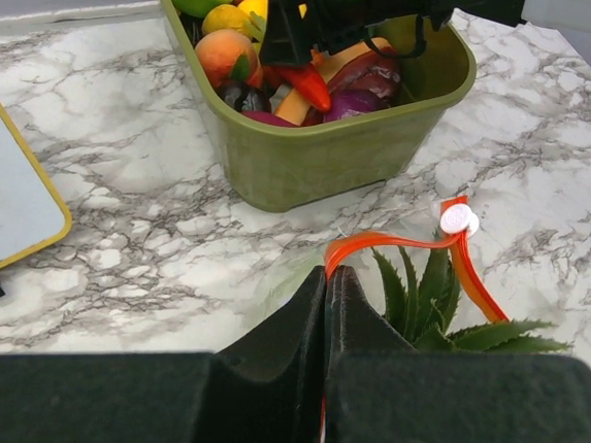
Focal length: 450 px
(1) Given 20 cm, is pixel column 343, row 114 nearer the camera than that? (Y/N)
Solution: N
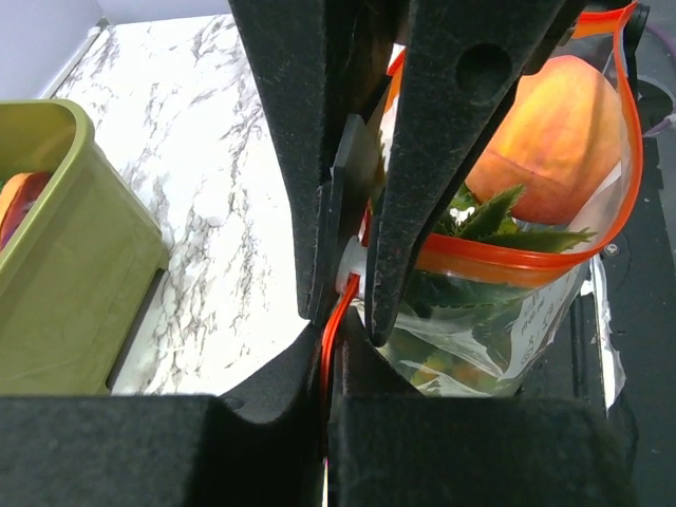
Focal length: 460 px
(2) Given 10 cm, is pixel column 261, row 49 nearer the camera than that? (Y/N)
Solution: Y
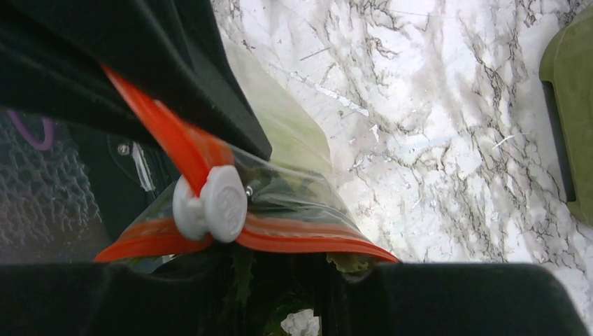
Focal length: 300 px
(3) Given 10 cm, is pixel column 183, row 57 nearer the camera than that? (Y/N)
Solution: Y
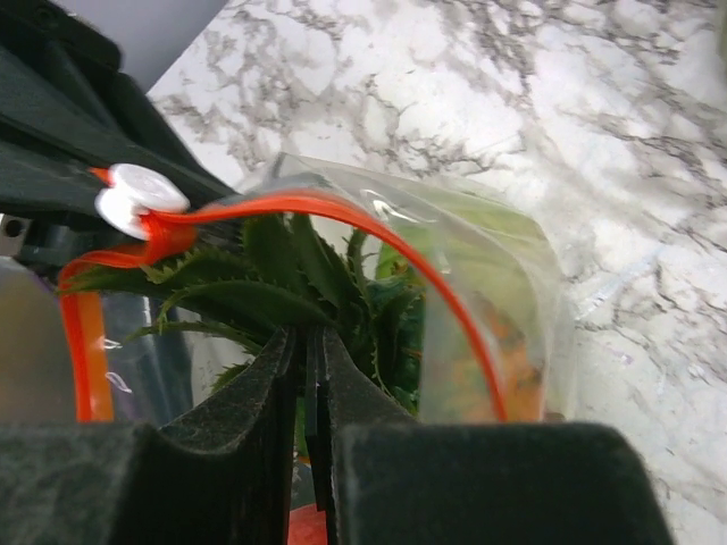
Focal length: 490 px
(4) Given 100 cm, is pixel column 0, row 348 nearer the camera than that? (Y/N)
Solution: Y
